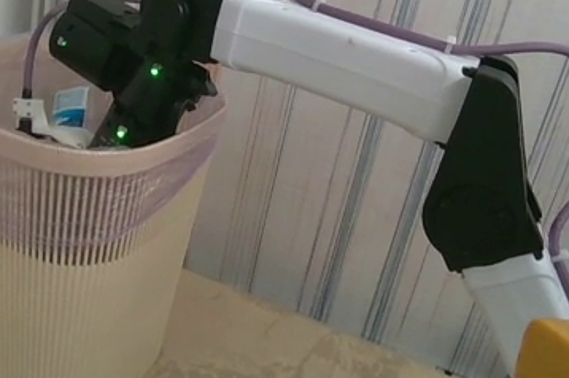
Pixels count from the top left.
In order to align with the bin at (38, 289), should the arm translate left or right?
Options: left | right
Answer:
left
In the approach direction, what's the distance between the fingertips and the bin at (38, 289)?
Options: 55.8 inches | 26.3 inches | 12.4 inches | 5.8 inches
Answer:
12.4 inches
